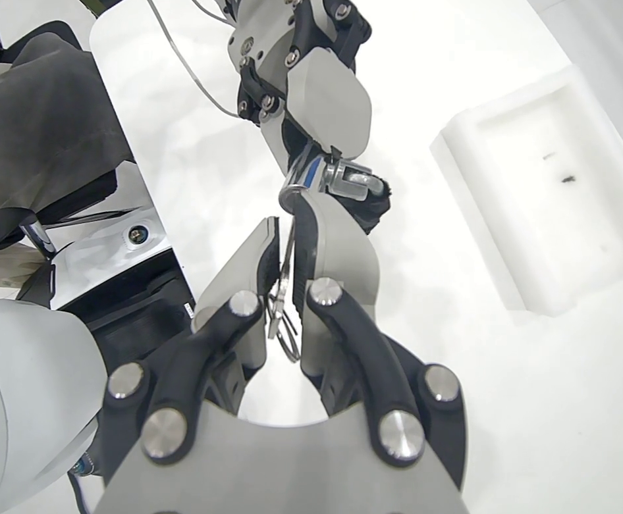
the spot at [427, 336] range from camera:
421mm
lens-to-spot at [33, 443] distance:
303mm
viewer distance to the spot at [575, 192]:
386mm
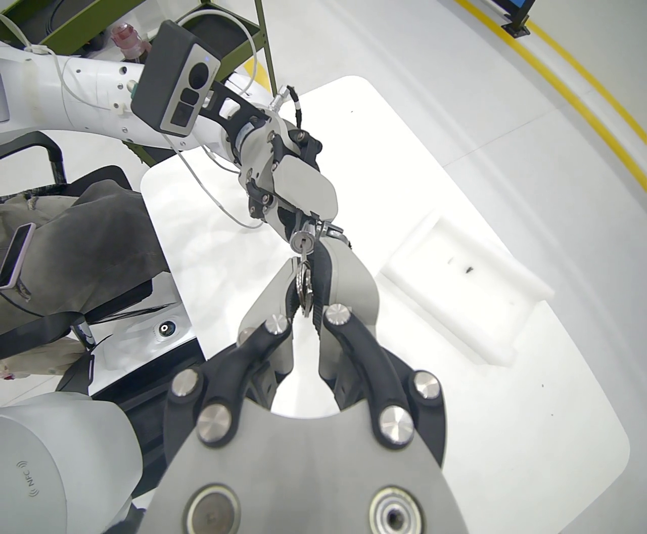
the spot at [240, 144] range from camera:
248mm
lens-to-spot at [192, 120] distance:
188mm
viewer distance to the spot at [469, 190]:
1149mm
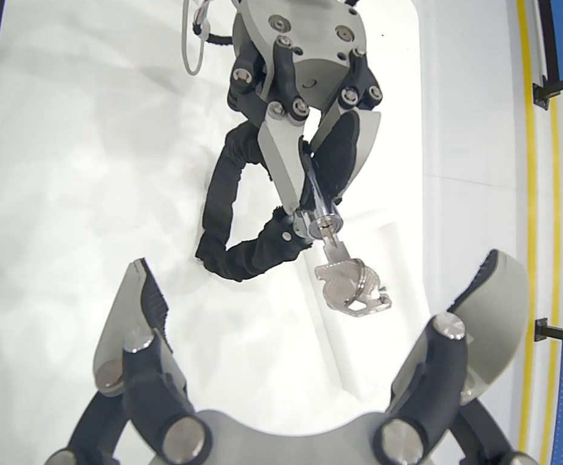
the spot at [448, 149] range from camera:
1350mm
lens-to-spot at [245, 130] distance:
191mm
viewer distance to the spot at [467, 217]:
1396mm
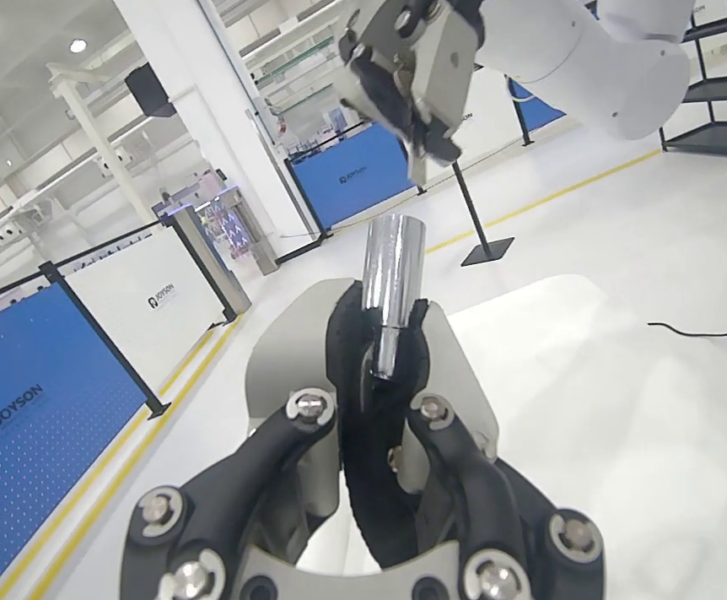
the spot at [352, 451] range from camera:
109mm
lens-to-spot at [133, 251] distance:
3112mm
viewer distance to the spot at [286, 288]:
4240mm
